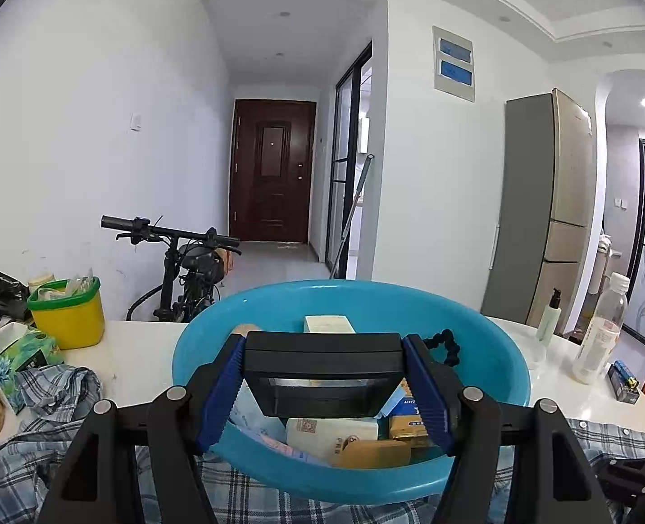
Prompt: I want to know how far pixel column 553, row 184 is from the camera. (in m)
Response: ~1.123 meters

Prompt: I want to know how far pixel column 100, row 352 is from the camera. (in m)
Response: ~0.306 meters

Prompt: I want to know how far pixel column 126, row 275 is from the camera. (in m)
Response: ~1.030 meters

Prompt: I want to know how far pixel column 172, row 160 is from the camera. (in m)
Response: ~1.498 meters

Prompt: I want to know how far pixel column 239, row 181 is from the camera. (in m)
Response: ~3.810 meters

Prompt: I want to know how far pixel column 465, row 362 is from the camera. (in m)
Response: ~0.281 meters

